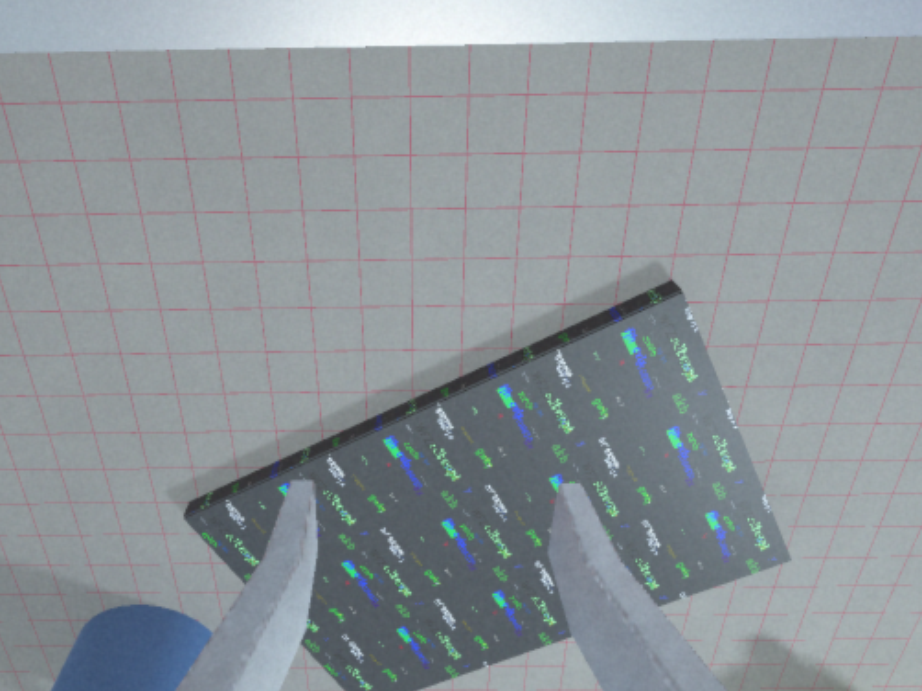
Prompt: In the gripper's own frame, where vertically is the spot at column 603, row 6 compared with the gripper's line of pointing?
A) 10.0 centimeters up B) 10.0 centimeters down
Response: A

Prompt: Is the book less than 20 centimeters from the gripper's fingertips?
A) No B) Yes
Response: B

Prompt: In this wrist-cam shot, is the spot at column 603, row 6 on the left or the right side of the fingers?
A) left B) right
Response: B

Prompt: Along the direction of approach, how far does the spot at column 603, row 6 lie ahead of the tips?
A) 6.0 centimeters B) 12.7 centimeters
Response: B

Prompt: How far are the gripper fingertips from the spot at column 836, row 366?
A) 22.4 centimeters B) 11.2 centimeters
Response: A

